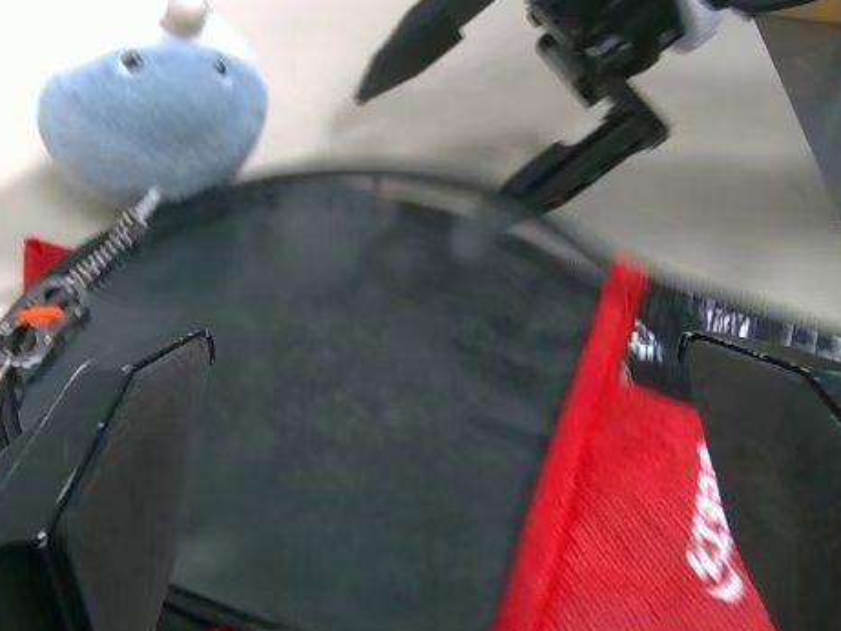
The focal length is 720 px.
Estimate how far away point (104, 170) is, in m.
0.25
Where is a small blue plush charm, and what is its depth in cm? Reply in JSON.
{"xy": [165, 115], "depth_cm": 24.0}
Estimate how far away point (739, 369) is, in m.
0.09
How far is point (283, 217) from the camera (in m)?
0.26
